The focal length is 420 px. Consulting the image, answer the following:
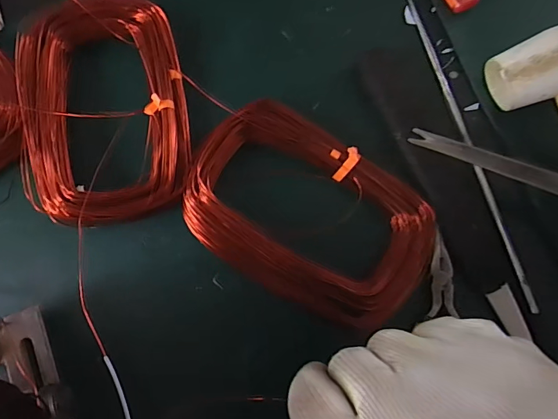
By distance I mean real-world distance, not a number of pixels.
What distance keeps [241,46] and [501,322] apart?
0.289 m

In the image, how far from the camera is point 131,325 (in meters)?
0.297

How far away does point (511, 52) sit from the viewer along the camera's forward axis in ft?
1.096

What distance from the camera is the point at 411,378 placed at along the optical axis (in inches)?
6.79

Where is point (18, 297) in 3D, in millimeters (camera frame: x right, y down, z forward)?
(-190, 64, 277)

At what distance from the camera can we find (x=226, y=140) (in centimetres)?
30.9

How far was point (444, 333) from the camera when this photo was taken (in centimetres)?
18.8

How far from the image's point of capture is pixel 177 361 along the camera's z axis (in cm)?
29.9

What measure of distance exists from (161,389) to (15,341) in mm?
106

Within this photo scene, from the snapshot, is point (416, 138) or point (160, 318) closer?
point (160, 318)

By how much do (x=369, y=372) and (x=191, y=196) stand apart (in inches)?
6.91

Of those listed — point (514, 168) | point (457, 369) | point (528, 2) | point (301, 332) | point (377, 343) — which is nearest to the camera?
point (457, 369)

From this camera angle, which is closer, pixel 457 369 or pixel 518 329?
pixel 457 369

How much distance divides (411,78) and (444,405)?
0.871ft

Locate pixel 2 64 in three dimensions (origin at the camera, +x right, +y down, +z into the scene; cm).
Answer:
(-20.7, -10.9, 28.5)

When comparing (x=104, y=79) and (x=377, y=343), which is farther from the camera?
(x=104, y=79)

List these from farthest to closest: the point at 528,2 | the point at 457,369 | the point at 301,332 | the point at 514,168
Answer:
the point at 528,2 → the point at 514,168 → the point at 301,332 → the point at 457,369

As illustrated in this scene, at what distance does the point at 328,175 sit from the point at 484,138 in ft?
0.442

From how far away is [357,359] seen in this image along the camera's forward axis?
185mm

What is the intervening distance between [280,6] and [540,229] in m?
0.269

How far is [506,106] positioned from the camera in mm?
343

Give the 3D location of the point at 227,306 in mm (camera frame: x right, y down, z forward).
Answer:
(-40, 71, 303)

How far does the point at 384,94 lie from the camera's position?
34.7cm
